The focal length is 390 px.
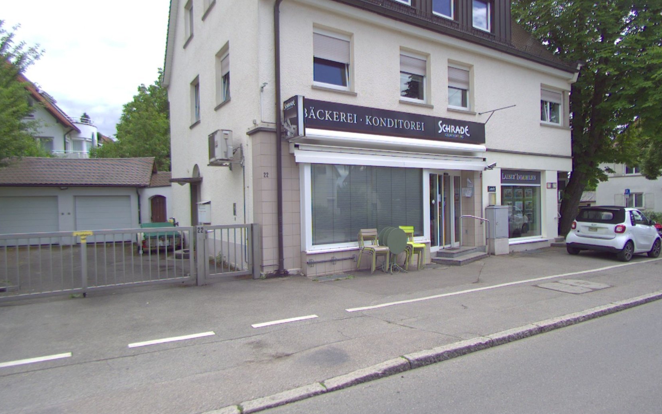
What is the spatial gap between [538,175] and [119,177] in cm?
1717

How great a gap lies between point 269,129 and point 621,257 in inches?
418

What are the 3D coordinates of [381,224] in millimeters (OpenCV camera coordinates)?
(1331, 436, 10397)

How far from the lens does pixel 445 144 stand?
11276 mm

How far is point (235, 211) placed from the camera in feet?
31.7

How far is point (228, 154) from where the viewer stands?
9170 mm

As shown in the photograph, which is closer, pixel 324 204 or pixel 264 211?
pixel 264 211

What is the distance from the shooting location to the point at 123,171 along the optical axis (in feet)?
58.9

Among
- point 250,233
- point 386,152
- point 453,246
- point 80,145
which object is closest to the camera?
point 250,233

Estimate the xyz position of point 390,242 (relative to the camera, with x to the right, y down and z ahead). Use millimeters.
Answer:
(1413, 793, 9291)

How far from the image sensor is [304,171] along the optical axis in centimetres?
884

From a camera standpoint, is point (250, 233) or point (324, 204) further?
point (324, 204)

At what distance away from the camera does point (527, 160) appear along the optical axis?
14.1 m

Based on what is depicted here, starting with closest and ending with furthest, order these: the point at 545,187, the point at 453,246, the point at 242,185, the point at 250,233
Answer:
the point at 250,233 < the point at 242,185 < the point at 453,246 < the point at 545,187

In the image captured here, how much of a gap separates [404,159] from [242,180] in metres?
4.25

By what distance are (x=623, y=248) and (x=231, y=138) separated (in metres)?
12.7

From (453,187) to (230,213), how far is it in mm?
7180

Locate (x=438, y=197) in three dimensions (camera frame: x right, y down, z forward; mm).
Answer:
(3236, -283, 11875)

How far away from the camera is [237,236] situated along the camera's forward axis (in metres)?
9.57

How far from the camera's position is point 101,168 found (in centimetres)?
1801

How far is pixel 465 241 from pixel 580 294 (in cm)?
550

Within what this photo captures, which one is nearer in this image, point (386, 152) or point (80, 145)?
point (386, 152)

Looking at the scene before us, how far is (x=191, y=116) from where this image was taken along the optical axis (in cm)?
1348
